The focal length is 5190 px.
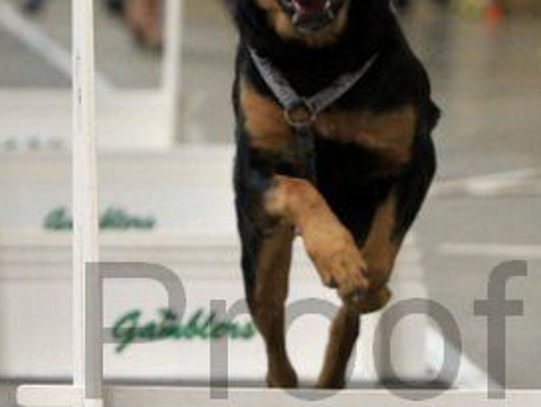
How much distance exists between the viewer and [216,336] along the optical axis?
539 inches

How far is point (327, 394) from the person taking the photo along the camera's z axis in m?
9.40

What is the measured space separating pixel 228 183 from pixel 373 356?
252 cm

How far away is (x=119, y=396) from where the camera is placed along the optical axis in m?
9.15

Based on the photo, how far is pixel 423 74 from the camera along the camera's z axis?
10944mm

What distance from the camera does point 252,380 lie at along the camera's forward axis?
44.1 ft

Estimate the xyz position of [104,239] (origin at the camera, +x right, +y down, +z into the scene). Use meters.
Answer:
(-0.44, 0.09, 13.59)

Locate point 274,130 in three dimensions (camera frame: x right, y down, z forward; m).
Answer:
(0.01, -0.15, 10.58)

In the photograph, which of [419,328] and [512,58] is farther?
[512,58]

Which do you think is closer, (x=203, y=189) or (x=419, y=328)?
(x=419, y=328)

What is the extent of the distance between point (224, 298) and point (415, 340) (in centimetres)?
52

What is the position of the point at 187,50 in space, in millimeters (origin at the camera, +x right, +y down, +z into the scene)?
(-592, -1085, 36878)

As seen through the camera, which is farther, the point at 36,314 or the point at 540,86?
the point at 540,86

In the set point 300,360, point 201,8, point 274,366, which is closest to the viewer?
point 274,366

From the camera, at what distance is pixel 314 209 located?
10265mm

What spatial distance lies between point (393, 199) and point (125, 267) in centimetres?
273

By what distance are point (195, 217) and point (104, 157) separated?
0.36 meters

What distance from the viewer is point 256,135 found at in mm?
10602

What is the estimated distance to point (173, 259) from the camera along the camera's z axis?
1375 cm

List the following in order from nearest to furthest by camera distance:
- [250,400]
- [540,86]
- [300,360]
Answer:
[250,400] < [300,360] < [540,86]

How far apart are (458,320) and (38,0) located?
89.6 ft

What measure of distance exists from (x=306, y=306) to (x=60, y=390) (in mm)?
4506

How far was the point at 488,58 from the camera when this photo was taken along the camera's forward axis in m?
35.7
